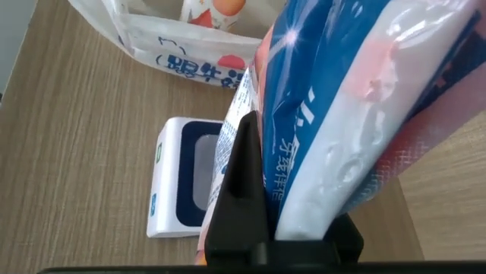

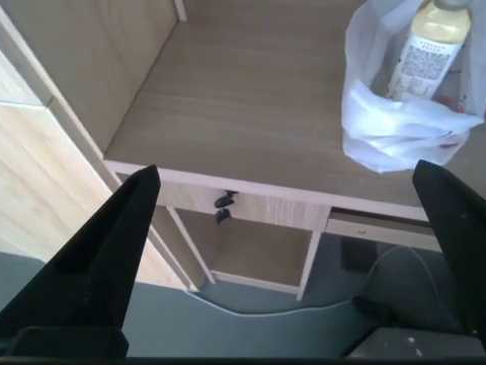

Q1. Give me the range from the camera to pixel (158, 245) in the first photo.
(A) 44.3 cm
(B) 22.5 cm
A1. (B)

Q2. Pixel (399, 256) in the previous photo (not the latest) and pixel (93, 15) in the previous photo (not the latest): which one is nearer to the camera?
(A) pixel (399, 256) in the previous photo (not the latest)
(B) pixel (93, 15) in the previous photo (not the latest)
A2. (B)

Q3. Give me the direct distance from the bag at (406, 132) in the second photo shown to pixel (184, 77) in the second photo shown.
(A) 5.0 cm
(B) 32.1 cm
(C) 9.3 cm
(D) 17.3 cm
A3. (B)

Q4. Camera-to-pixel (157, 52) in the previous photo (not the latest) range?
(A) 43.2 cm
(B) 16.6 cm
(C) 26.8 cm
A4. (C)

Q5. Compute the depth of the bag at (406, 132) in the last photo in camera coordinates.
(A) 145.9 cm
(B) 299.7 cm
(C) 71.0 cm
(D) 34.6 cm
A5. (D)

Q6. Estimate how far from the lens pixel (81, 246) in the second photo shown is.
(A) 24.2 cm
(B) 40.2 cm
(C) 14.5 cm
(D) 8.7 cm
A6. (D)

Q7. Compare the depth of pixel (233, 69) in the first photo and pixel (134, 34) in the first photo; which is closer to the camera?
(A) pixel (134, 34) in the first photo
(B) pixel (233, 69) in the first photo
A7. (A)

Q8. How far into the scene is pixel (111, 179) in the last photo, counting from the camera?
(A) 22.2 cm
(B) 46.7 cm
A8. (B)

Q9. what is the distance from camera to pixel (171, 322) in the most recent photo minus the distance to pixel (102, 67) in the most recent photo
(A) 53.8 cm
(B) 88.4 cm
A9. (A)

